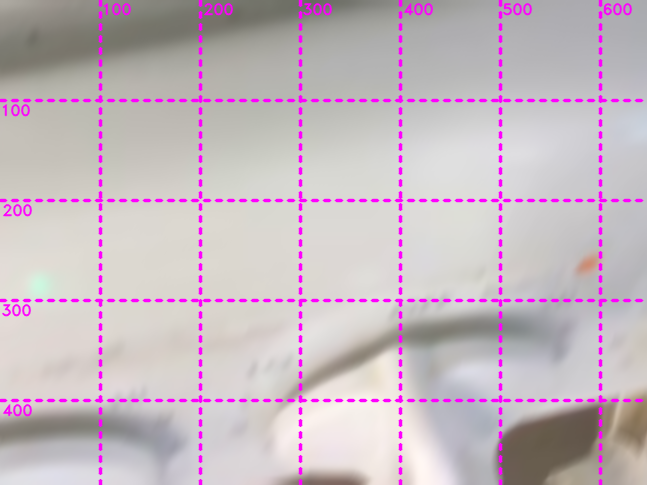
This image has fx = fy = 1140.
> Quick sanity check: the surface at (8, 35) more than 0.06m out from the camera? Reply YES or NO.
YES
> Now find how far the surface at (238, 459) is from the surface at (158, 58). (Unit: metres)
0.097
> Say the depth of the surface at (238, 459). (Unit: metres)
0.212
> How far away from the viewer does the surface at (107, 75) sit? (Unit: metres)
0.137
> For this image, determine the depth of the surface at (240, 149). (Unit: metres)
0.139
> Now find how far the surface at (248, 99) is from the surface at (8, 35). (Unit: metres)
0.033
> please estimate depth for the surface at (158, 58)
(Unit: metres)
0.138
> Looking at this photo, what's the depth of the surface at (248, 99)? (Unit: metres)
0.139
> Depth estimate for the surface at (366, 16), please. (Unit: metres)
0.144
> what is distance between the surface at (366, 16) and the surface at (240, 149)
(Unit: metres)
0.024
